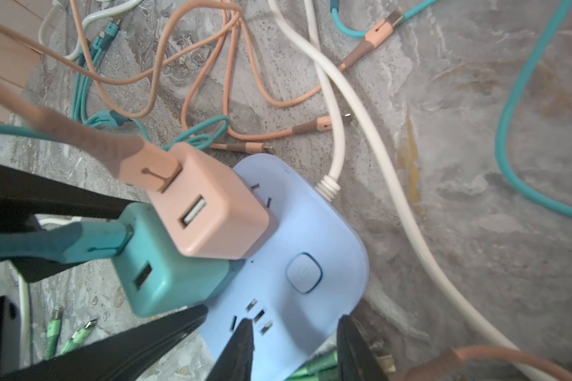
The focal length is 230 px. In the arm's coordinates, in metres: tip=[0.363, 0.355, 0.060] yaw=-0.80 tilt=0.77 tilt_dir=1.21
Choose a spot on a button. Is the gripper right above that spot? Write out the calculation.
Button: pixel (304, 271)
Spot straight below the gripper: (298, 321)
Gap right in the picture ≈ 0.004 m
Gap up in the picture ≈ 0.021 m
Picture right, in the arm's axes = (cos(yaw), sin(yaw)) = (cos(-0.80), sin(-0.80)) = (0.697, -0.717)
Picture up, in the arm's axes = (-sin(yaw), cos(yaw)) = (0.717, 0.697)
Move = gap right × picture right + gap up × picture up = 0.004 × (0.697, -0.717) + 0.021 × (0.717, 0.697) = (0.018, 0.012) m
Goal = tip + move = (0.363, 0.355) + (0.018, 0.012) = (0.381, 0.367) m
Length of the move = √(0.018² + 0.012²) = 0.022 m
Lined up (within 0.02 m)? 0.022 ≥ 0.02, so no
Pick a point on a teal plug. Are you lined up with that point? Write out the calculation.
Teal plug: pixel (167, 280)
Spot straight below the gripper: (298, 321)
Gap right in the picture ≈ -0.036 m
Gap up in the picture ≈ 0.021 m
Picture right, in the arm's axes = (cos(yaw), sin(yaw)) = (cos(-0.80), sin(-0.80)) = (0.697, -0.717)
Picture up, in the arm's axes = (-sin(yaw), cos(yaw)) = (0.717, 0.697)
Move = gap right × picture right + gap up × picture up = -0.036 × (0.697, -0.717) + 0.021 × (0.717, 0.697) = (-0.010, 0.040) m
Goal = tip + move = (0.363, 0.355) + (-0.010, 0.040) = (0.353, 0.395) m
Length of the move = √((-0.010)² + 0.040²) = 0.041 m
Lined up (within 0.02 m)? 0.041 ≥ 0.02, so no
